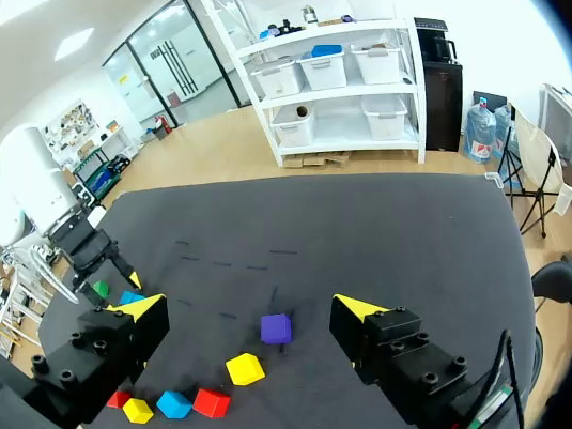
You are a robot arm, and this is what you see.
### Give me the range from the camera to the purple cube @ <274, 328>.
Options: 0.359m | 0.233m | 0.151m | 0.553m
0.233m

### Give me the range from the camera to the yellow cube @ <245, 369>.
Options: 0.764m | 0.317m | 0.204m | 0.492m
0.204m

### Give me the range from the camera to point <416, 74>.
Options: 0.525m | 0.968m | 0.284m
0.968m

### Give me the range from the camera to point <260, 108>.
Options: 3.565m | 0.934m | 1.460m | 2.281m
1.460m

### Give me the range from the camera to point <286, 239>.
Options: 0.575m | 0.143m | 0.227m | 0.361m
0.361m

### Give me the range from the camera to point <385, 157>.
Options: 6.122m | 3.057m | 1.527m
1.527m

